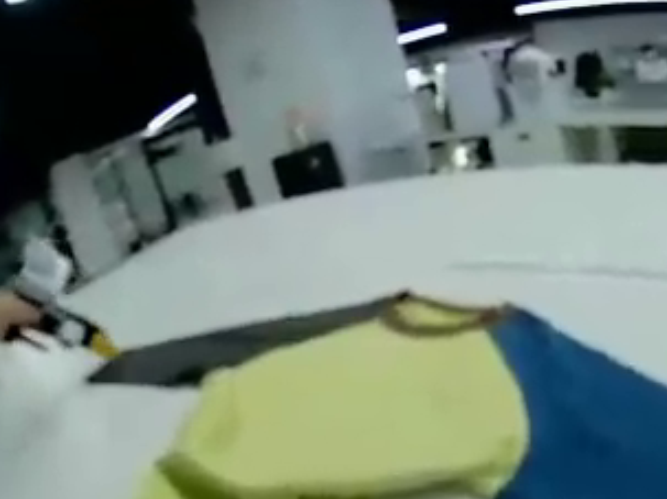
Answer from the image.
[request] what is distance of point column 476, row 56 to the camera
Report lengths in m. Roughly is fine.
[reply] 2.3 metres
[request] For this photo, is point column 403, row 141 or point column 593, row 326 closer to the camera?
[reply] point column 593, row 326
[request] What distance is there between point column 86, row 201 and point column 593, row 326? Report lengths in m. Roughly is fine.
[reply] 6.5 metres
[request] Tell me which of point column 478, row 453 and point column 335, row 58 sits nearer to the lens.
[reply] point column 478, row 453
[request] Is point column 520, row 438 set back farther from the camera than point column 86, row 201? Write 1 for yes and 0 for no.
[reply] 0
